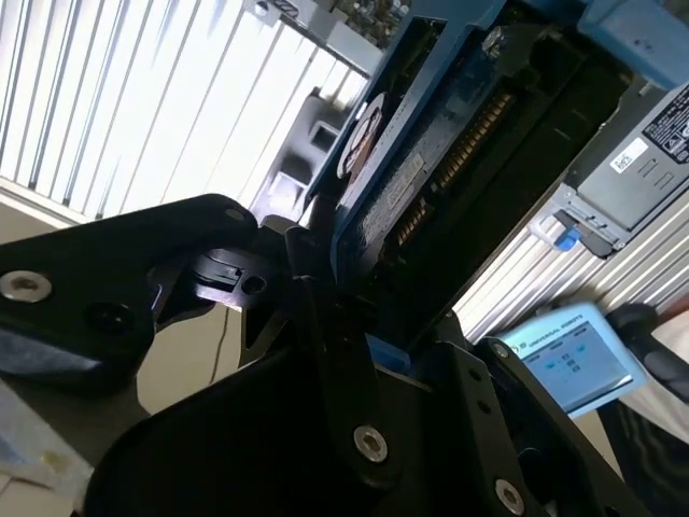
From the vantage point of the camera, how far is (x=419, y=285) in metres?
0.10

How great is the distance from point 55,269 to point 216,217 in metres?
0.04

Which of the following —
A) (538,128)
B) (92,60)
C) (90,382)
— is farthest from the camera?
(92,60)

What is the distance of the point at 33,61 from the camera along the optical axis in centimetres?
43.8

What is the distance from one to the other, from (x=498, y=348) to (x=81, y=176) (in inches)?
21.31

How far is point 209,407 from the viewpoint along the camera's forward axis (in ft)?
0.21

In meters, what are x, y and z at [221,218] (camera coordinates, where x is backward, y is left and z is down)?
(-0.099, 0.029, -0.010)

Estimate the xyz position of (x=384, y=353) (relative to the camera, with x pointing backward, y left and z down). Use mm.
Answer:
(-104, -10, 23)

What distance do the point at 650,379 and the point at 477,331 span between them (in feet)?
1.69

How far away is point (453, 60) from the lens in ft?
0.34

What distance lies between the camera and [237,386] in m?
0.07

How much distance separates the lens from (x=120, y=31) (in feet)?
1.39

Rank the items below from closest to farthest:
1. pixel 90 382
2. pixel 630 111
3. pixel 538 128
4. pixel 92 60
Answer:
pixel 90 382, pixel 538 128, pixel 630 111, pixel 92 60

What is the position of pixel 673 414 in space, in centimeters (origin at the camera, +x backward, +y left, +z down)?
(-89.0, -69.3, 32.1)

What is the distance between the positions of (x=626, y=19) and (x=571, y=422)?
0.269 ft

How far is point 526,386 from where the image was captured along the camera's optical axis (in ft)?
0.34

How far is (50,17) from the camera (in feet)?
1.37

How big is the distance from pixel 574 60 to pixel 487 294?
21.37 inches

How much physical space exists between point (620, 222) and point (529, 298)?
26.2 cm

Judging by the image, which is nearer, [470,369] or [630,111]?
[470,369]

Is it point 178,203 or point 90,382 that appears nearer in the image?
point 90,382

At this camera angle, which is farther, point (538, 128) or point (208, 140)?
point (208, 140)

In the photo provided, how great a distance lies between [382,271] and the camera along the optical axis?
0.10 m
